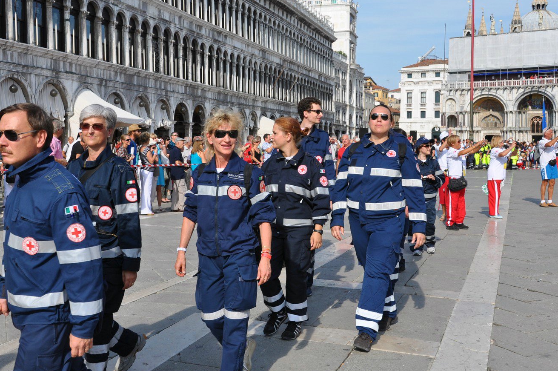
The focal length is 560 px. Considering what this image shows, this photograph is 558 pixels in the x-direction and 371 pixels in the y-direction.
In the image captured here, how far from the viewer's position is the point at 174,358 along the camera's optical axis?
160 inches

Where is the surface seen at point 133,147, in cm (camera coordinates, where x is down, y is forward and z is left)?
(-95, 1398, 367)

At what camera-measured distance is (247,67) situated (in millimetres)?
42407

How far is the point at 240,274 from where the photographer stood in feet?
11.2

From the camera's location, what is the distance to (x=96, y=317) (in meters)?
2.44

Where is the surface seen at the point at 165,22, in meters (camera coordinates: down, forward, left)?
(-8.99, 30.60, 6.24)

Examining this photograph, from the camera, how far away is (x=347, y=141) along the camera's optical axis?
18.6 metres

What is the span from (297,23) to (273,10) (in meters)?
7.05

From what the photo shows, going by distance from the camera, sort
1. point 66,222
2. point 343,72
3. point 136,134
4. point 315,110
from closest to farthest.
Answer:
point 66,222 < point 315,110 < point 136,134 < point 343,72

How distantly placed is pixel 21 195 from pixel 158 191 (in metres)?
11.8

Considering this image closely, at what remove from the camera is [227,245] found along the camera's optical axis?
340 cm

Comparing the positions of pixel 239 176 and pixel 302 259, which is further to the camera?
pixel 302 259

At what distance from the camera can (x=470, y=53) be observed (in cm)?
7690

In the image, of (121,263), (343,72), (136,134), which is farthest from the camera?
(343,72)

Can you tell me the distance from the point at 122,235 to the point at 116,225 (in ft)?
0.23

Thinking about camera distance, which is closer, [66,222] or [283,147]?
[66,222]

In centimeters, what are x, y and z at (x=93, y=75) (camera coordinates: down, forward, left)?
(-488, 2459, 824)

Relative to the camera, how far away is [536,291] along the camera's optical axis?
19.7ft

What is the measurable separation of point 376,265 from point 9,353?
287 cm

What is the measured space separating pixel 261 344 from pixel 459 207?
7000mm

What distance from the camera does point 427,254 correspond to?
816 cm

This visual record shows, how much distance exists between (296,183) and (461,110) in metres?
75.6

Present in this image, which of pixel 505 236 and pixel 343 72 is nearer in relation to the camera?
pixel 505 236
